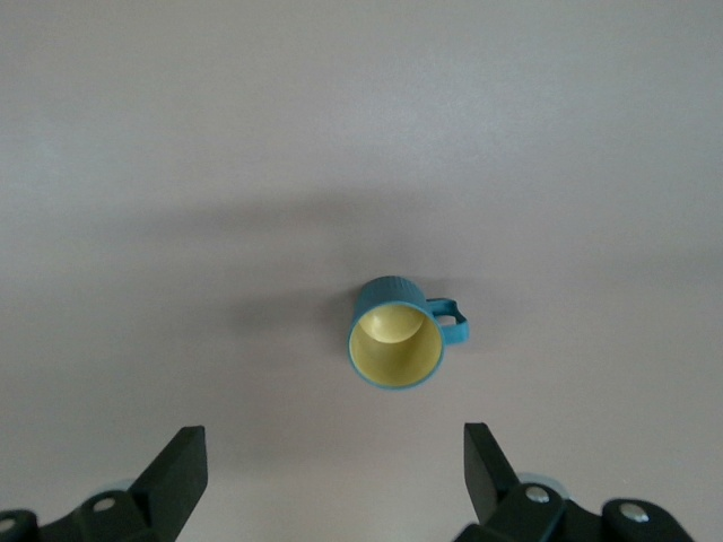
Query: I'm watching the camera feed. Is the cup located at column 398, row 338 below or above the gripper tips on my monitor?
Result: above
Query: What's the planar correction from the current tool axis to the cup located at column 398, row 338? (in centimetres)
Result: right by 5 centimetres, down by 4 centimetres
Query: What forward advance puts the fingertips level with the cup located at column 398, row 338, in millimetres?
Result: 297 millimetres
